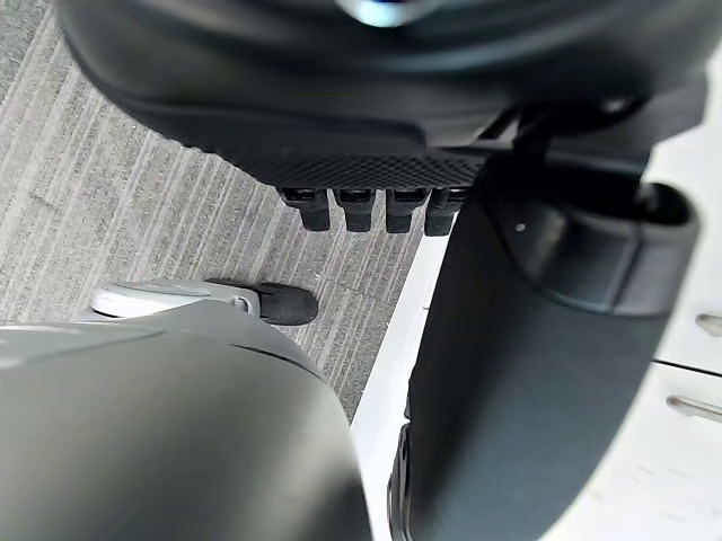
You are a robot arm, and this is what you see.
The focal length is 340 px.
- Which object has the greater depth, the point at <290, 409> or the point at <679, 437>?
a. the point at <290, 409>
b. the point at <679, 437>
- b.
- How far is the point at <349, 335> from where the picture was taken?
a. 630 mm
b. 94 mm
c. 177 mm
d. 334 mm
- a.
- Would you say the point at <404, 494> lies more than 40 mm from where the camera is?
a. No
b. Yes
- b.
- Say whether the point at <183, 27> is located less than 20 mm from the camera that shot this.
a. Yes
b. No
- b.
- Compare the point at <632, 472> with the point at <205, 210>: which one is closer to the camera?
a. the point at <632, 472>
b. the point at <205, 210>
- a.
